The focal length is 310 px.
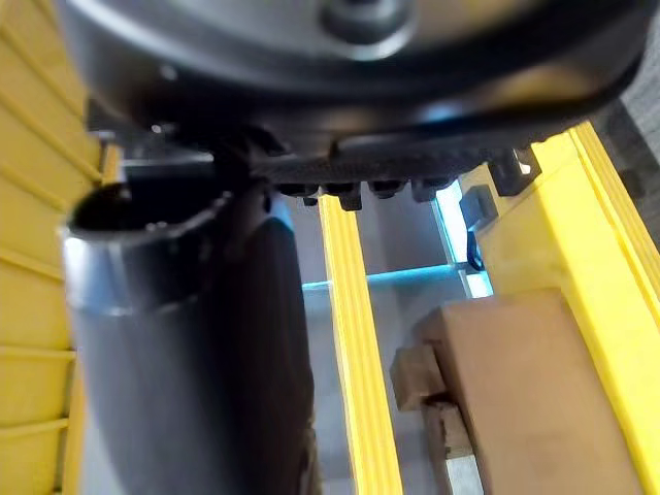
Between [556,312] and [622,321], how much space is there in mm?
108

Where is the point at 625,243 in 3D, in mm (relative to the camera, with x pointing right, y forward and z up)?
(531, 575, 19)

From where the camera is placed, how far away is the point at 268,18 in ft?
0.141

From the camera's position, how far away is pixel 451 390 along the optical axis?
657 millimetres

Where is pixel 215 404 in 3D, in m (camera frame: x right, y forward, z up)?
(-0.019, 0.048, -0.023)

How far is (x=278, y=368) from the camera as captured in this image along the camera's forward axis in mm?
56

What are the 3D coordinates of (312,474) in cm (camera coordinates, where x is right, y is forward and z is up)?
(-0.6, 7.3, -5.2)

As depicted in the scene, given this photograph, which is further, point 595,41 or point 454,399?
point 454,399

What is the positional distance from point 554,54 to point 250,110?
4.7 centimetres

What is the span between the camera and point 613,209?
1.955 ft

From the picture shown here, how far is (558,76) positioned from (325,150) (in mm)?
39

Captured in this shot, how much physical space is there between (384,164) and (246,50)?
3.4 centimetres

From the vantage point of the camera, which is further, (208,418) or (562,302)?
(562,302)

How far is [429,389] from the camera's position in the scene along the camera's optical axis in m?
0.676

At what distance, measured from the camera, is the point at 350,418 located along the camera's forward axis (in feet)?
1.322

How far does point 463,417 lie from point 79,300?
0.715m

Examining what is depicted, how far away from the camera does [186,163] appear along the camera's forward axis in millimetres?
51

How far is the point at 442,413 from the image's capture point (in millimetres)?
623

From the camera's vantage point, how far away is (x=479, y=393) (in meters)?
0.612

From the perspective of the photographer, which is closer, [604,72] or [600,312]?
[604,72]

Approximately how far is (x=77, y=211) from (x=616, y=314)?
81.6 cm
